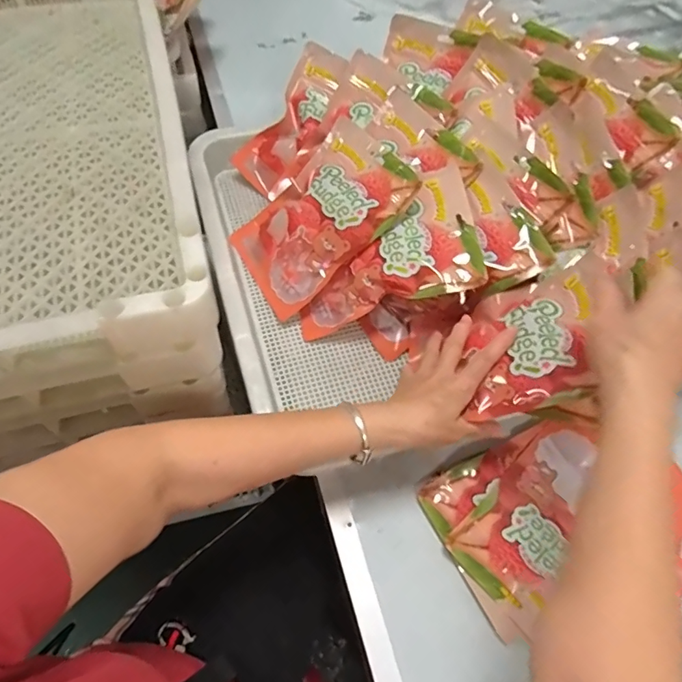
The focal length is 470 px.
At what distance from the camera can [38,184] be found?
1.356 ft

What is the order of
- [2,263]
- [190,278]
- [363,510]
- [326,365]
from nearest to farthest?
[190,278]
[2,263]
[363,510]
[326,365]

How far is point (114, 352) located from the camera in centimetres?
33.7

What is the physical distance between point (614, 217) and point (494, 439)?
26.4 centimetres

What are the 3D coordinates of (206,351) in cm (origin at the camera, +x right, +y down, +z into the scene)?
(-11.0, 0.9, 37.8)

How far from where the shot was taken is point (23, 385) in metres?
0.336

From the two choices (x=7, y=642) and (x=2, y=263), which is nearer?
(x=7, y=642)

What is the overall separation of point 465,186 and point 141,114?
348mm

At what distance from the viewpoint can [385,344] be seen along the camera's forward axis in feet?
1.813

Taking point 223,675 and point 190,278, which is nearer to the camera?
point 190,278

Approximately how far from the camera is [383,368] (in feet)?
1.786

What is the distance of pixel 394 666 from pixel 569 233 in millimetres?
462

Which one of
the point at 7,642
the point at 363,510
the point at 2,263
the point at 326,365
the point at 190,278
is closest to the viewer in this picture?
the point at 7,642

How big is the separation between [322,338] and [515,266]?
0.719ft

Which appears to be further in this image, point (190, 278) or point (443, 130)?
point (443, 130)

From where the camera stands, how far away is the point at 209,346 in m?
0.379

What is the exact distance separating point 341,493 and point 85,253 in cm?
32.9

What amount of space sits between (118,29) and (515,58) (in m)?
0.454

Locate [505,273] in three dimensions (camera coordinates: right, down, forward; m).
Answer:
(0.169, -0.068, 0.501)

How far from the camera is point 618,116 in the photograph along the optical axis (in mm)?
569

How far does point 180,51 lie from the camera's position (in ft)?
2.454

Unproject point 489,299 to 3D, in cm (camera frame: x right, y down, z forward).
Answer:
(15.6, -4.2, 50.9)

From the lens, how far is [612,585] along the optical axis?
0.813 ft
